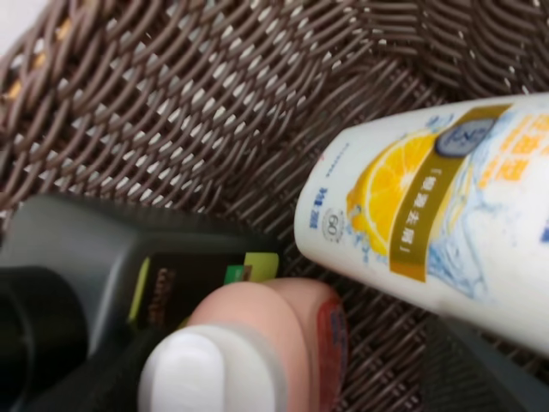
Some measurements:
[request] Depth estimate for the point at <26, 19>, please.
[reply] 0.295m from the camera.
